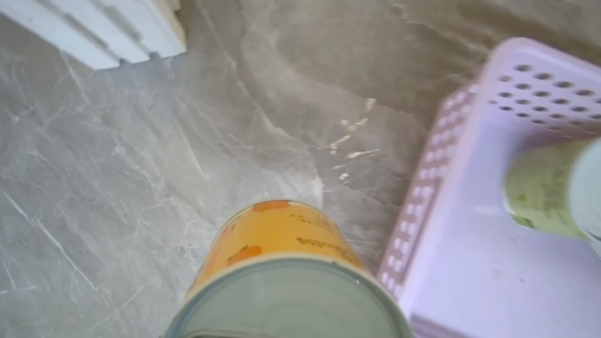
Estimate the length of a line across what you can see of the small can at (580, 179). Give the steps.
Actual span ≈ 6.6 cm
Edge pixels: (580, 140), (580, 237)
Apparent span = 237 - 140 = 97 px
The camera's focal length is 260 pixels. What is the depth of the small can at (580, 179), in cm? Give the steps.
Distance = focal length · actual span / apparent span = 260 · 6.6 / 97 = 17.7 cm
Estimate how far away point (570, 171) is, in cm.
19.1
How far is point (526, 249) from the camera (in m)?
0.25
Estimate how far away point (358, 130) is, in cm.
24.6
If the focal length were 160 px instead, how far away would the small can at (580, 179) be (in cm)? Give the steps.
Distance = focal length · actual span / apparent span = 160 · 6.6 / 97 = 10.9 cm
